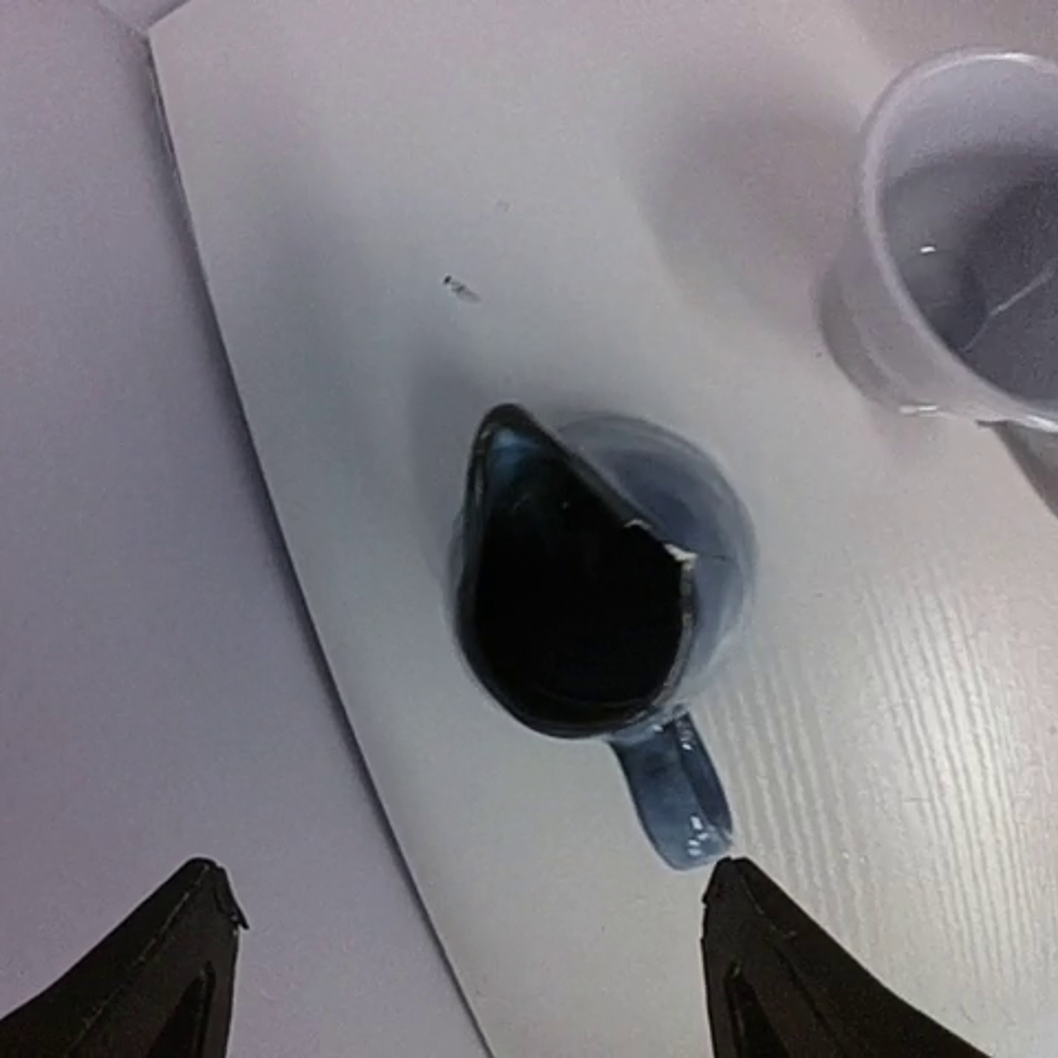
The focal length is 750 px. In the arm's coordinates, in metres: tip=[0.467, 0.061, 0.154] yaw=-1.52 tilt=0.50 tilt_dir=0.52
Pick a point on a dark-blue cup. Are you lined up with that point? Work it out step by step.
Dark-blue cup: pixel (596, 578)
Spot straight below the gripper: (587, 680)
Gap right in the image ≈ 0.009 m
Gap up in the image ≈ 0.040 m
Image right, in the arm's axes = (cos(yaw), sin(yaw)) = (cos(-1.52), sin(-1.52)) = (0.051, -0.999)
Image up, in the arm's axes = (-sin(yaw), cos(yaw)) = (0.999, 0.051)
Move = gap right × image right + gap up × image up = 0.009 × (0.051, -0.999) + 0.040 × (0.999, 0.051) = (0.040, -0.007) m
Target = tip + move = (0.467, 0.061) + (0.040, -0.007) = (0.507, 0.054) m
Length of the move = √(0.040² + (-0.007)²) = 0.041 m
Lined up (within 0.02 m)? 0.041 ≥ 0.02, so no
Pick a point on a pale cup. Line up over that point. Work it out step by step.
Pale cup: pixel (1015, 245)
Spot straight below the gripper: (587, 680)
Gap right in the image ≈ 0.129 m
Gap up in the image ≈ 0.128 m
Image right, in the arm's axes = (cos(yaw), sin(yaw)) = (cos(-1.52), sin(-1.52)) = (0.051, -0.999)
Image up, in the arm's axes = (-sin(yaw), cos(yaw)) = (0.999, 0.051)
Move = gap right × image right + gap up × image up = 0.129 × (0.051, -0.999) + 0.128 × (0.999, 0.051) = (0.134, -0.122) m
Target = tip + move = (0.467, 0.061) + (0.134, -0.122) = (0.601, -0.061) m
Length of the move = √(0.134² + (-0.122)²) = 0.181 m
Lined up to begin with (within 0.02 m)? 0.181 ≥ 0.02, so no
